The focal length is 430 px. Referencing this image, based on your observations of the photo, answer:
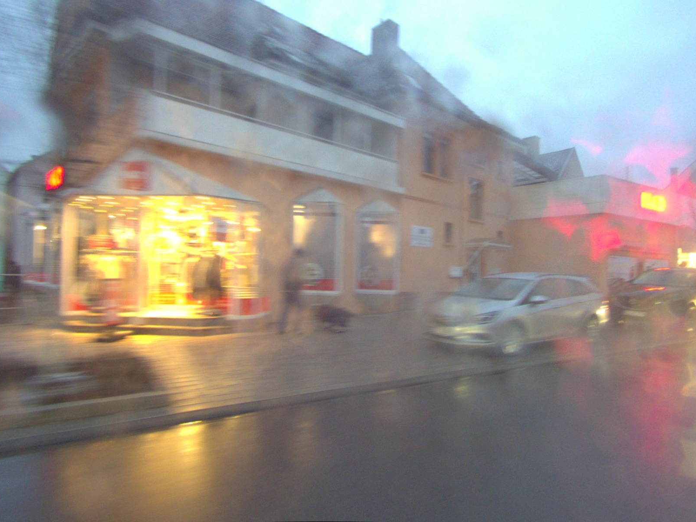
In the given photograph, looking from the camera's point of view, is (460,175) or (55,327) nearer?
(55,327)

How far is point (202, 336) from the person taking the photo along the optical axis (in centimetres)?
864

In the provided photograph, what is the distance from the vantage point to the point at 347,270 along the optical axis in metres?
13.1

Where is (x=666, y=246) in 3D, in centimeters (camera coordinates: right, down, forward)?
(1476, -64, 2073)

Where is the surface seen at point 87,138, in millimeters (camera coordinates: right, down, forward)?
(-3229, -1464, 5157)

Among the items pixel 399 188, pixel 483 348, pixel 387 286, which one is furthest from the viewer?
pixel 399 188

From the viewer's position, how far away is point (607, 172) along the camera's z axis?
17321mm

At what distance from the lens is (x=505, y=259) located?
783 inches

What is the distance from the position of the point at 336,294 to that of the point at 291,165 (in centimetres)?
387

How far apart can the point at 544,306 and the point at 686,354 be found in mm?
2531

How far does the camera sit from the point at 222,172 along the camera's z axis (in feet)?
33.6

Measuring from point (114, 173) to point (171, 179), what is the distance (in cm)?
125

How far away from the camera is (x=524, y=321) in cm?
809

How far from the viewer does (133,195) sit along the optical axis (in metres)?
8.93

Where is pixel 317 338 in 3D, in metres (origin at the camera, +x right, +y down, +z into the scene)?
(-0.63, 1.50, 8.59)

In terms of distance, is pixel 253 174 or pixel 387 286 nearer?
pixel 253 174

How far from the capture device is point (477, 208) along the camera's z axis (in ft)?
60.9

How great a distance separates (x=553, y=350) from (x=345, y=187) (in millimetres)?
7260

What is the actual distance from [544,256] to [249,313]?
14015mm

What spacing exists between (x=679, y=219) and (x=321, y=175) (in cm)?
1879

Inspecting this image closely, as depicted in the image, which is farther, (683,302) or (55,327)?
(683,302)

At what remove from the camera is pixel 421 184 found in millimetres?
15623

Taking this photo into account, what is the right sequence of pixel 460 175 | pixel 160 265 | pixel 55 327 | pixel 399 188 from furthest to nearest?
pixel 460 175
pixel 399 188
pixel 160 265
pixel 55 327
